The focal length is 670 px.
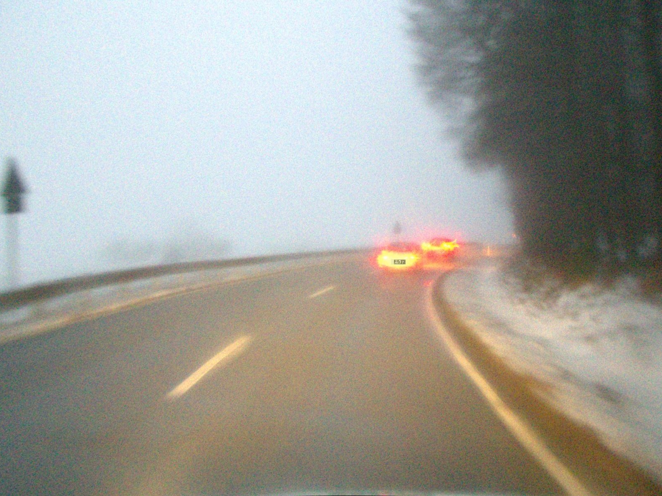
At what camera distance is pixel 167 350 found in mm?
9345

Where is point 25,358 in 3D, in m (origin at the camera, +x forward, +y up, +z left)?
(8.64, -1.35, 3.90)

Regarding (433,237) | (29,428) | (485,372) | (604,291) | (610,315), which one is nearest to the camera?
(29,428)

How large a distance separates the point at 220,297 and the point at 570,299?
8.63 m

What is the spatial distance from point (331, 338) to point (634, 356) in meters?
4.52

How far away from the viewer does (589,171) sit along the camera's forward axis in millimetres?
19387

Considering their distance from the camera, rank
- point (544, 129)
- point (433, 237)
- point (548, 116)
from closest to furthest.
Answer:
point (548, 116), point (544, 129), point (433, 237)

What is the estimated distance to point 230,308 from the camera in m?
14.6

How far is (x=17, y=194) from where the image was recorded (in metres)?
12.9

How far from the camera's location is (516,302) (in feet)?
58.9

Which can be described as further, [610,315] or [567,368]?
[610,315]

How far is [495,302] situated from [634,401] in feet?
40.5

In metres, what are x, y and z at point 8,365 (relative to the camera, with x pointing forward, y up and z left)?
(7.96, -1.32, 3.80)

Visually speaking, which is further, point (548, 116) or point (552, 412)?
point (548, 116)

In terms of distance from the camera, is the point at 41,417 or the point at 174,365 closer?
the point at 41,417

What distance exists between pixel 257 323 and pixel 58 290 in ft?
12.6

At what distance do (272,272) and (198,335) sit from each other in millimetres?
17854

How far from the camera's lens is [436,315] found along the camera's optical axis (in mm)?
14166

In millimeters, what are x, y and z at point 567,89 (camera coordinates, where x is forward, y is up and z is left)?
(23711, 5433, -8489)

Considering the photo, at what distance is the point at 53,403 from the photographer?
20.7 ft

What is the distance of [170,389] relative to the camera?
6871mm

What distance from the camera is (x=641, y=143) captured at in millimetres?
13851

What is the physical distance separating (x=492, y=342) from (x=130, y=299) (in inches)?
366
